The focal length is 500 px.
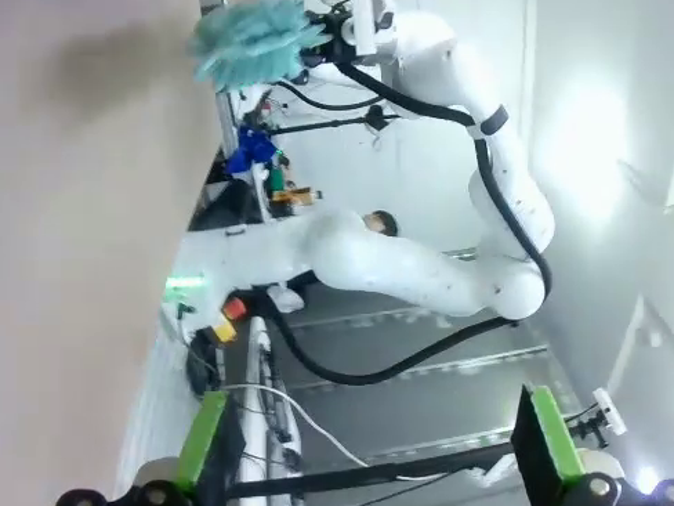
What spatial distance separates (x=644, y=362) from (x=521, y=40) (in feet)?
8.38

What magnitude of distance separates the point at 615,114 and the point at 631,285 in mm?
1037

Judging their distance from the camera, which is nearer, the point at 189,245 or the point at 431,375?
the point at 189,245

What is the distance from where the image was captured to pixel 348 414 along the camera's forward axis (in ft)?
11.48

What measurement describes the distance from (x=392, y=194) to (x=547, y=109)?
1439 mm

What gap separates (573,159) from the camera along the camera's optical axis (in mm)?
3194

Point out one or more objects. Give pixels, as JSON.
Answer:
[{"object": "duster", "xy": [253, 40]}]

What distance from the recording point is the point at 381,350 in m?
3.77

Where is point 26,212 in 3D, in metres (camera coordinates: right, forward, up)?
(-0.211, 0.296, 0.029)

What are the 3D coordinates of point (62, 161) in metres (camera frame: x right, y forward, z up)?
(-0.216, 0.349, 0.072)

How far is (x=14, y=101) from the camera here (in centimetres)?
28.3

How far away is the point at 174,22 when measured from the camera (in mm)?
658

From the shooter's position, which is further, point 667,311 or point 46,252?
point 667,311

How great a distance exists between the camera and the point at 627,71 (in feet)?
7.83

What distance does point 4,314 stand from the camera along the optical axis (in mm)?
259

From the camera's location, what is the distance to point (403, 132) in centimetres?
380.8

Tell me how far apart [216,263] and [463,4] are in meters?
3.29

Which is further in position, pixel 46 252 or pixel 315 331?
pixel 315 331
